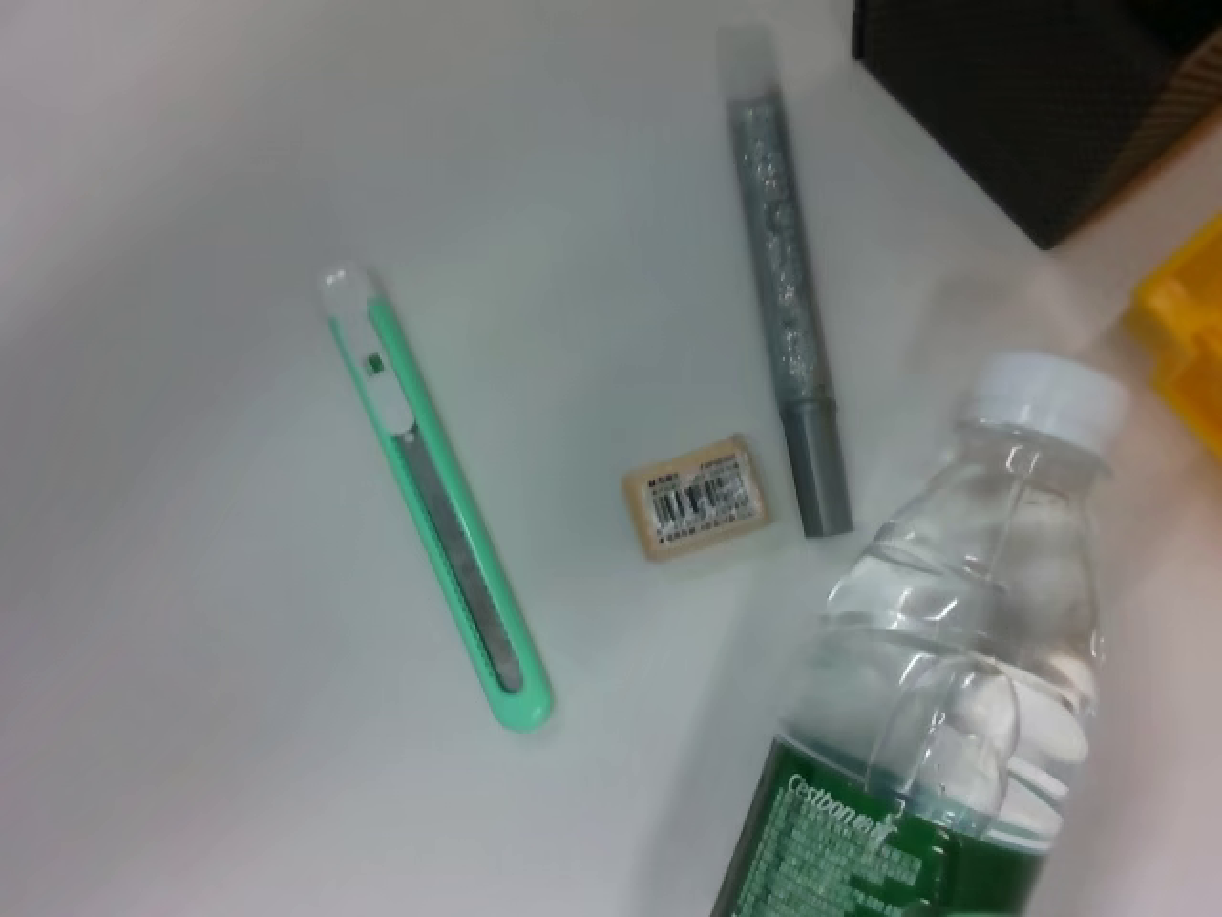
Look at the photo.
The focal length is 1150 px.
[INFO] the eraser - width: 1 in
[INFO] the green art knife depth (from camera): 12 in
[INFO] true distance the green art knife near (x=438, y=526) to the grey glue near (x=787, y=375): 4 in
